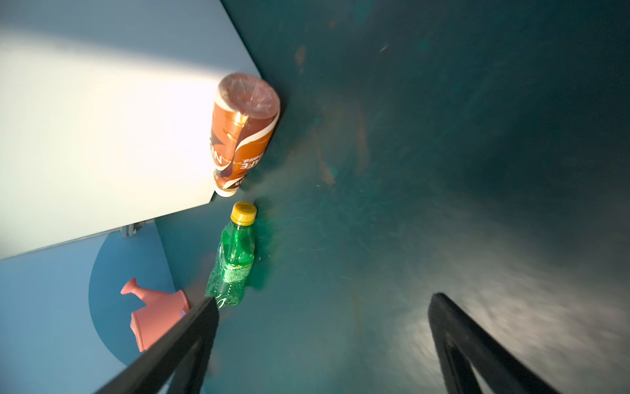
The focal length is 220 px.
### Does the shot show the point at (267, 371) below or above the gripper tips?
The point at (267, 371) appears below the gripper tips in the shot.

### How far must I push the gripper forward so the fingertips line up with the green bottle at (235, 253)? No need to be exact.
About 15 centimeters along the axis.

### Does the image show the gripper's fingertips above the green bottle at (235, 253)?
No.

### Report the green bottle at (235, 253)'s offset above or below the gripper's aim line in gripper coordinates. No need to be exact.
The TCP, moving up or down in the gripper's own frame to center on the green bottle at (235, 253), needs to go 12 centimeters down.

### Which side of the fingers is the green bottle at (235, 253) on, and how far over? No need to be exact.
Roughly 10 centimeters left for the green bottle at (235, 253).

